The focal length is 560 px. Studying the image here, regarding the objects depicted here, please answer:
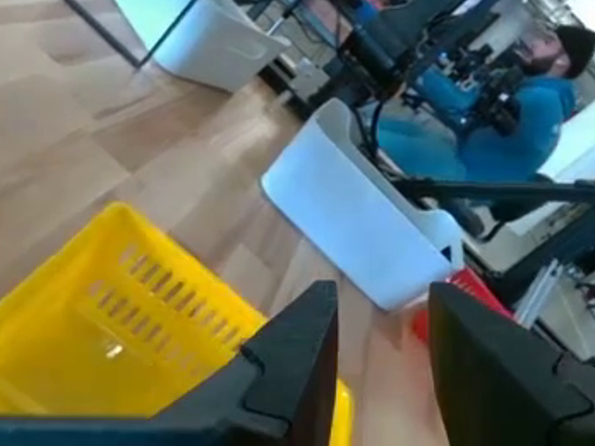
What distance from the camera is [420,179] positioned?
0.747m

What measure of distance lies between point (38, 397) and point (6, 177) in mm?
128

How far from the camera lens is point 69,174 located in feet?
1.128

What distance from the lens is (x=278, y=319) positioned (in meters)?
0.087

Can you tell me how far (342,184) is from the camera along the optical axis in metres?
0.481

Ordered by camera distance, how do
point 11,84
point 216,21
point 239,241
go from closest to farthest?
point 11,84, point 239,241, point 216,21

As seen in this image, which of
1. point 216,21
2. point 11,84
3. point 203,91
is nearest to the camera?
point 11,84

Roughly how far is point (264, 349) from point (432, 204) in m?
0.698

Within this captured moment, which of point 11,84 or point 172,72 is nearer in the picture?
point 11,84

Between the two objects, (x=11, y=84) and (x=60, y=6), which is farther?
(x=60, y=6)

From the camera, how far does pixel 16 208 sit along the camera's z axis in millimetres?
298

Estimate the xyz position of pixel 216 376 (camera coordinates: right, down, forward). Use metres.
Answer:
(-0.010, 0.019, 0.069)

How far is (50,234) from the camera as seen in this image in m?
0.303

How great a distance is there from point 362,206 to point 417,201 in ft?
0.939

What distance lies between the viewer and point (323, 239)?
51.4 centimetres

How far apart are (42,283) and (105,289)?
0.181ft

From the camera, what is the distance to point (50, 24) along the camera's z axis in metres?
0.442

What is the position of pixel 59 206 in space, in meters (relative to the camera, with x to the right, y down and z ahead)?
(-0.132, -0.009, 0.320)

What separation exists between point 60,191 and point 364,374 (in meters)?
0.250

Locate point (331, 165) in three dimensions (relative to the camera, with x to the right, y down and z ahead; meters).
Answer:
(0.030, -0.049, 0.477)

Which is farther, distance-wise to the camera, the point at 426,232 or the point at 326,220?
the point at 426,232

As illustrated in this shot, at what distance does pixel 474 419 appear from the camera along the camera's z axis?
80mm

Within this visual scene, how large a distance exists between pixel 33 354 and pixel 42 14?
12.10 inches
